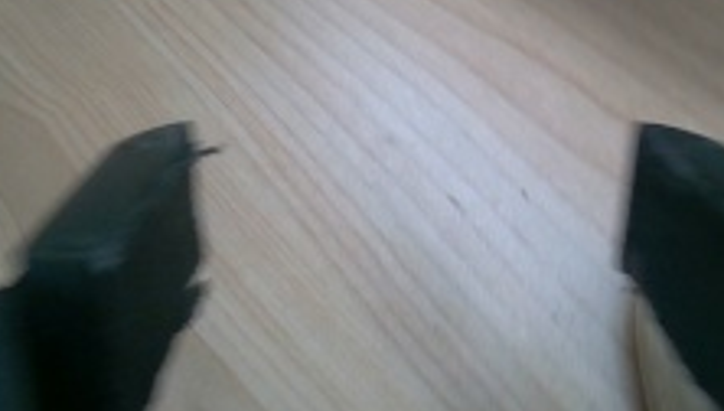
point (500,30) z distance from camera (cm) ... 19.9
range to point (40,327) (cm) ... 6.8
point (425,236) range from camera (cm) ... 17.9
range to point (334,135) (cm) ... 19.5
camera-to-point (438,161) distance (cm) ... 18.7
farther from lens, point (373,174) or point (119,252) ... point (373,174)
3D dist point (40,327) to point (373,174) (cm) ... 12.7
